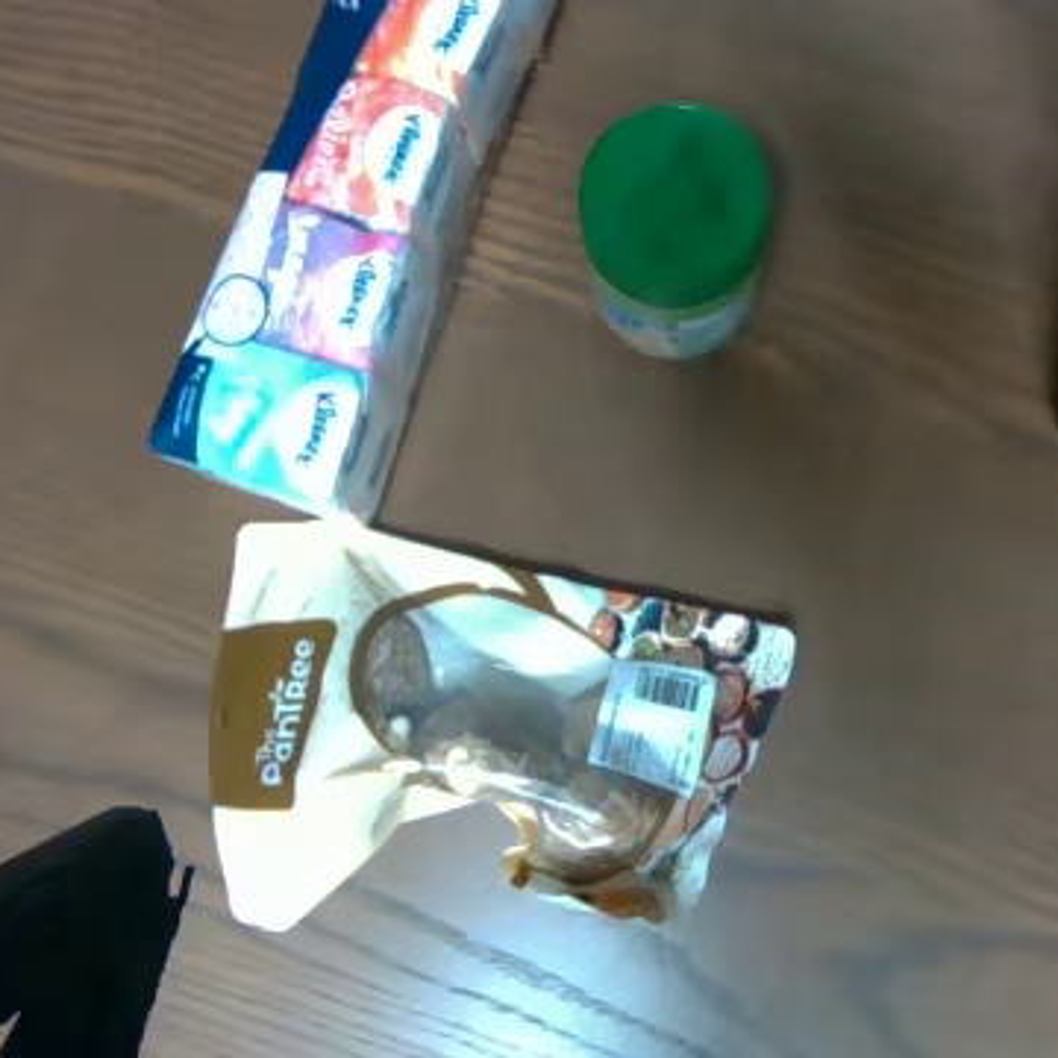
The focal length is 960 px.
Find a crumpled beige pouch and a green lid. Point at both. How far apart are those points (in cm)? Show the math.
Crumpled beige pouch: pixel (489, 739), depth ≈ 33.4 cm
Green lid: pixel (677, 213), depth ≈ 32.4 cm
Gap in the image plane ≈ 19.2 cm
Depth gap = 33.4 − 32.4 = 1.0 cm
Distance = √(gap in the image plane² + depth gap²) = √(19.2² + 1.0²) = 19.2 cm
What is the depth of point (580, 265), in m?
0.410
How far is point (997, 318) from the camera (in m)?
0.398
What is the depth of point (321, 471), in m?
0.345
